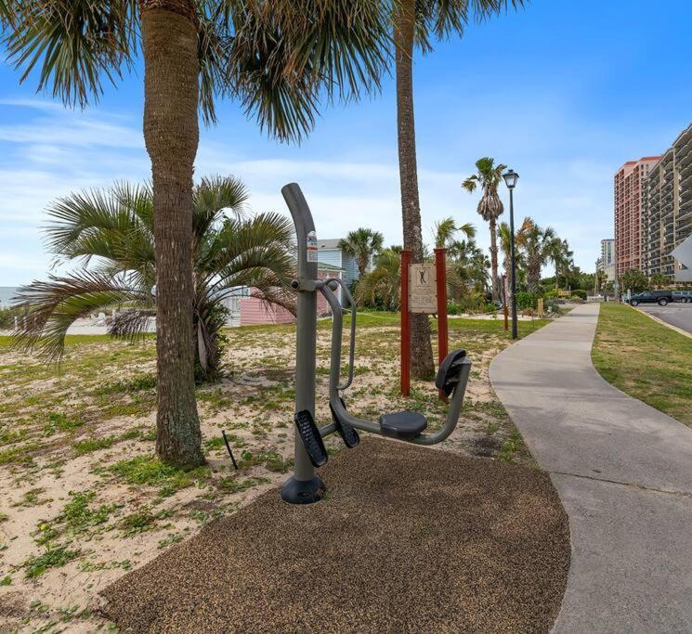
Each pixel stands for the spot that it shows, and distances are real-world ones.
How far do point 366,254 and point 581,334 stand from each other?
62.7ft

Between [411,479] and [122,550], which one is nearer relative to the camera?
[122,550]

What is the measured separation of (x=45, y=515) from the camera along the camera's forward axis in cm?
294

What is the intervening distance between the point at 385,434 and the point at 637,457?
2.64 metres

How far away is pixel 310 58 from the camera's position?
4.12 metres

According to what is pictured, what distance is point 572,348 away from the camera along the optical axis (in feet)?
36.4

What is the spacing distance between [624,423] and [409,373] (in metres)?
2.61

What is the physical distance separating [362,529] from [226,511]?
93cm

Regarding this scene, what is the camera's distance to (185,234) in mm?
3543

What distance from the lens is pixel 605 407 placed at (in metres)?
5.47

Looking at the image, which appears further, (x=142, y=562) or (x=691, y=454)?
(x=691, y=454)

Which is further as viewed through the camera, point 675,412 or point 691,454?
point 675,412

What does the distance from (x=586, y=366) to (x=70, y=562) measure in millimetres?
8704

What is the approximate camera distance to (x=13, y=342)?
5051mm

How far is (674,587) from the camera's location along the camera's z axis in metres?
2.11

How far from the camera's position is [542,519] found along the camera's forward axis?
2.73 meters

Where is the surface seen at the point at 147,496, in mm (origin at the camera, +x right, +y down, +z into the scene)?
(-1444, 1302, 3166)

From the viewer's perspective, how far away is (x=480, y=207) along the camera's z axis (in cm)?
2931

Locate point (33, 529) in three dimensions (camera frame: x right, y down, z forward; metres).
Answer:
(-1.97, 1.34, 2.76)

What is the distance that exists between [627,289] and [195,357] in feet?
278

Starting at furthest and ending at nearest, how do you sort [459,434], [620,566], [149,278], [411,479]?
[149,278] > [459,434] > [411,479] > [620,566]

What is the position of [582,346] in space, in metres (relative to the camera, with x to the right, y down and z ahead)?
(6.24, 0.78, 11.49)

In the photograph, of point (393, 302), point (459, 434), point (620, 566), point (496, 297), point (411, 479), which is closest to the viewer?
point (620, 566)
